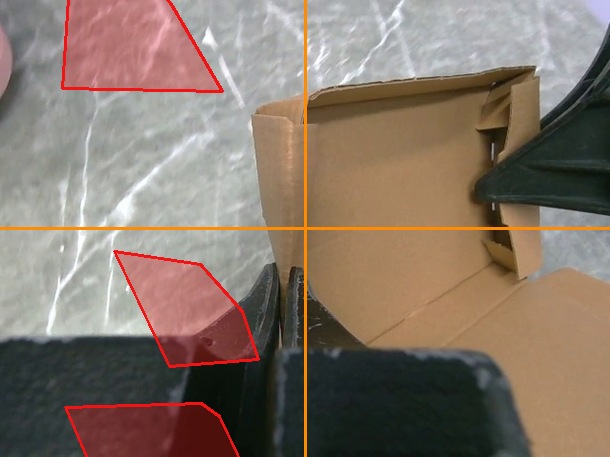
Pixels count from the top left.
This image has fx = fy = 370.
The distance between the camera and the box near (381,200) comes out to 7.2 inches.
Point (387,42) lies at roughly 16.2 inches from the camera.
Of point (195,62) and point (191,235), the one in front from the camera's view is point (191,235).
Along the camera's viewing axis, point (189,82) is 12.6 inches out.
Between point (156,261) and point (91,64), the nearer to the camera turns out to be point (156,261).
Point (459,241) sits 9.1 inches from the camera.
